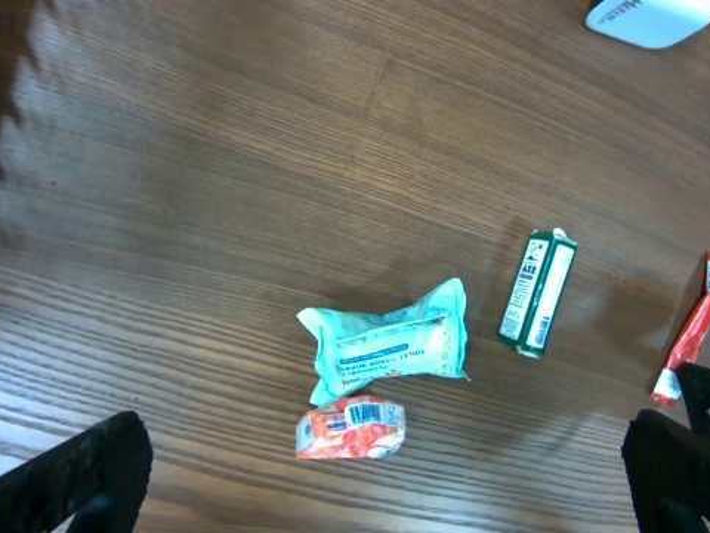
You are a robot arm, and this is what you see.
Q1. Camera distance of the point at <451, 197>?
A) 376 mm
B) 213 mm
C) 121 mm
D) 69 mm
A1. A

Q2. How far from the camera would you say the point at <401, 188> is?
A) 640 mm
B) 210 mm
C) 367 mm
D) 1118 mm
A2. C

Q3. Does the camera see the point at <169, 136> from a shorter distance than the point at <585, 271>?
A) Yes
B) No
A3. A

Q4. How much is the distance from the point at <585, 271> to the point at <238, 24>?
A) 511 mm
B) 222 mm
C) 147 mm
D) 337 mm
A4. D

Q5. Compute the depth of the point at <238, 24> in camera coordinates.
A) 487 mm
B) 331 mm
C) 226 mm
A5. B

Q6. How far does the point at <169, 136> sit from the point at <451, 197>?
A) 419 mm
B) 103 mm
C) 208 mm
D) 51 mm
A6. C

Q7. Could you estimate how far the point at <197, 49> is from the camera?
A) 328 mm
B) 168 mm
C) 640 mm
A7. A

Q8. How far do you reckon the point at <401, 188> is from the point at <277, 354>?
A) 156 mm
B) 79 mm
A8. A

